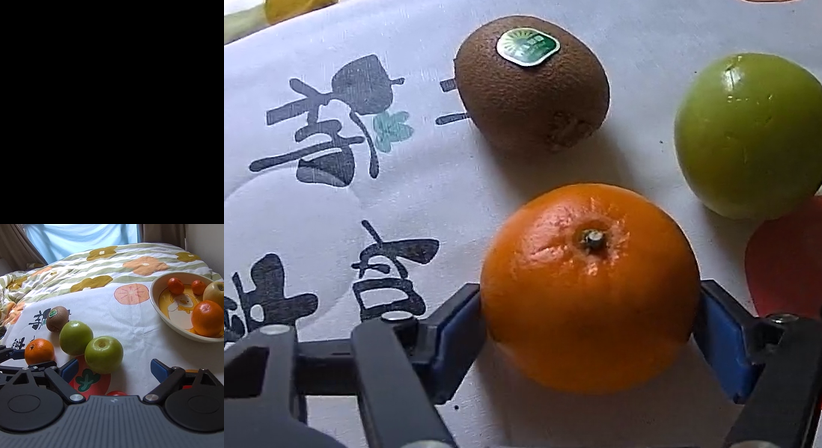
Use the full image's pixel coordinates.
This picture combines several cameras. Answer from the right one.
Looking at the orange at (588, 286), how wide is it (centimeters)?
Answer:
5.1 centimeters.
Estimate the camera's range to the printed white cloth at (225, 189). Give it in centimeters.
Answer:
18.5 centimeters.
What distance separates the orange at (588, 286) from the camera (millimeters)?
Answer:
119 millimeters.
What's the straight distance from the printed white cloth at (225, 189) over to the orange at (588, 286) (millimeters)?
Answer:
157 millimeters.
